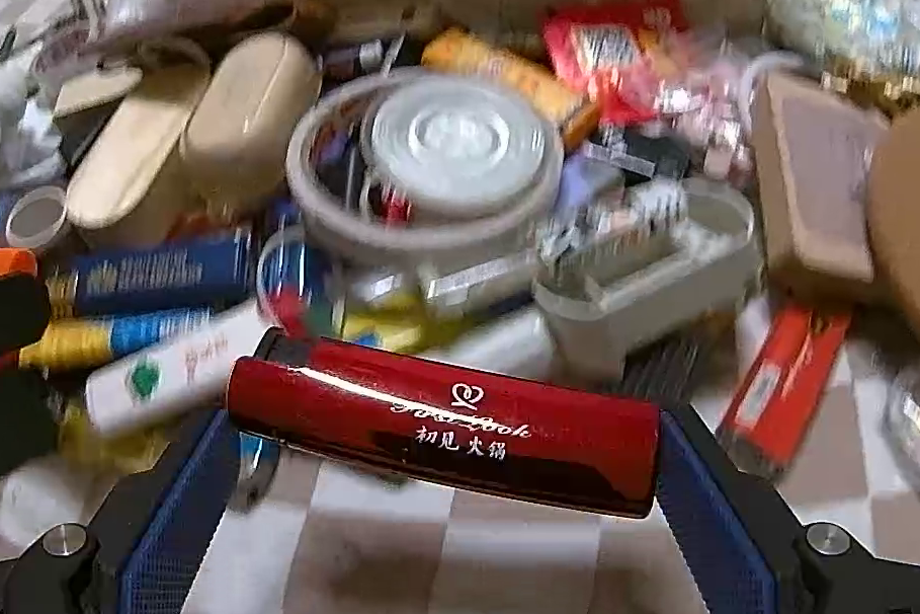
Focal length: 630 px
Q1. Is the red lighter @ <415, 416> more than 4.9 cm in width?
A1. No.

